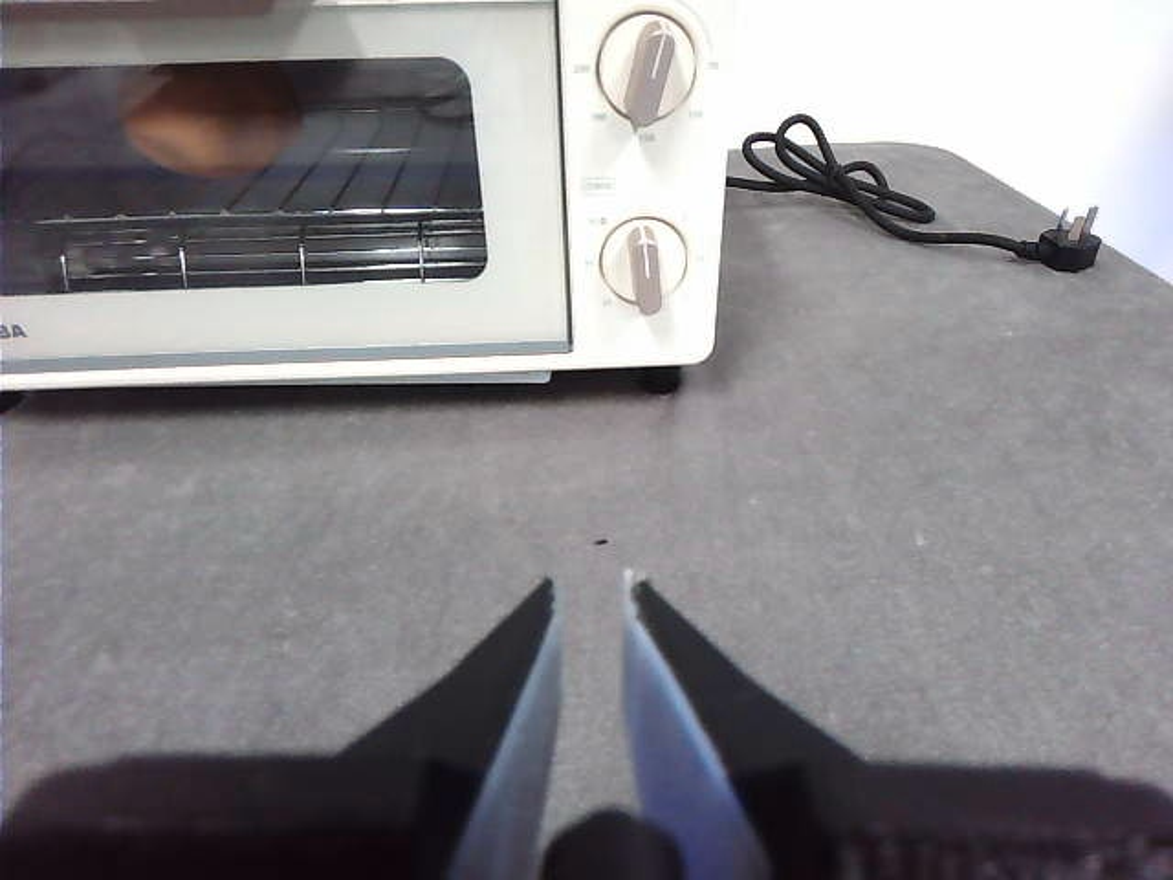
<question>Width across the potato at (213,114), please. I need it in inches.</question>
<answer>About 1.6 in</answer>
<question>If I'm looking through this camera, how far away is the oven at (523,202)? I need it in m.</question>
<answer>About 0.338 m</answer>
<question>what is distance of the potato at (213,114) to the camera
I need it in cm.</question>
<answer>About 31.4 cm</answer>
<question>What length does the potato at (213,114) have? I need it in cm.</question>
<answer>About 6.4 cm</answer>
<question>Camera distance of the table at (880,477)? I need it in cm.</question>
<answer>About 35.5 cm</answer>
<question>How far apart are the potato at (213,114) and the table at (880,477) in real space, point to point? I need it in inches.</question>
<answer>About 12.0 in</answer>
